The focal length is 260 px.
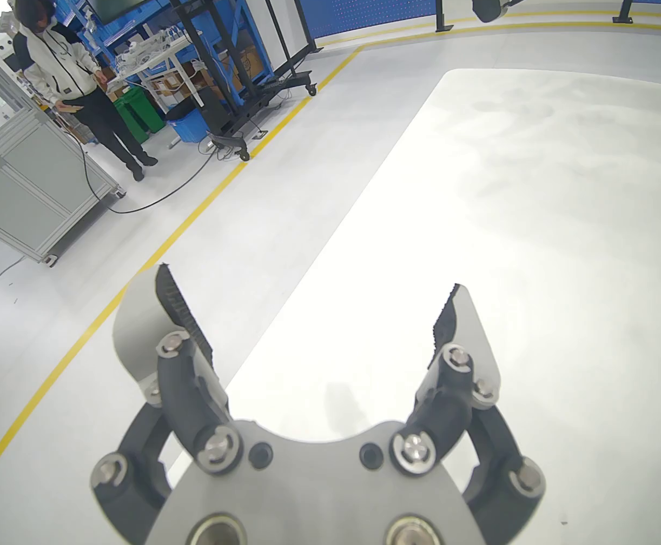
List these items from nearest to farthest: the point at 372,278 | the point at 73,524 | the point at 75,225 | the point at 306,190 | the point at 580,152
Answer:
1. the point at 372,278
2. the point at 580,152
3. the point at 73,524
4. the point at 306,190
5. the point at 75,225

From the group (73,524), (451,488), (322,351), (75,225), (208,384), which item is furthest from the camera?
(75,225)

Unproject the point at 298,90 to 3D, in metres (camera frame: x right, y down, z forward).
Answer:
(-0.318, -1.811, 2.519)

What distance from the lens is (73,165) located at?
2.059 metres

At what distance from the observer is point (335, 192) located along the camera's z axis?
146.1 cm

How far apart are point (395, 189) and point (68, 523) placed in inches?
64.73

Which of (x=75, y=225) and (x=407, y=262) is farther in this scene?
(x=75, y=225)

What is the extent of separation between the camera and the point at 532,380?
0.800ft

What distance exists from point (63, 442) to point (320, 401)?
1.581 m

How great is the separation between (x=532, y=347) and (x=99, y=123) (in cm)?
317.9

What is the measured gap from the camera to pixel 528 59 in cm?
169.0

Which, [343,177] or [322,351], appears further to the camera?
[343,177]

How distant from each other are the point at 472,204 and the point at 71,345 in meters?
2.077

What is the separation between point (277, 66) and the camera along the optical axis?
2806 mm

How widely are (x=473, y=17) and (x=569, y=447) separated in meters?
3.369

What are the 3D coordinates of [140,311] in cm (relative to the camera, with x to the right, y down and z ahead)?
(-6.8, 1.4, 8.8)

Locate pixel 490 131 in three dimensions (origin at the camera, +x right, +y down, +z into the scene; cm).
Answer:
(29.0, -25.6, 46.5)

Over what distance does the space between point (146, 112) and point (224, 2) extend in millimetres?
1813

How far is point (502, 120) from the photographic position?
473mm

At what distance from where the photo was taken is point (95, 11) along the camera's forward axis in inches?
45.46

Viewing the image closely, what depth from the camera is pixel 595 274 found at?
0.285 metres

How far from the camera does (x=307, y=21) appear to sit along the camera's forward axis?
2.902 meters

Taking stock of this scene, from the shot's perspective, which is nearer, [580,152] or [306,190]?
[580,152]
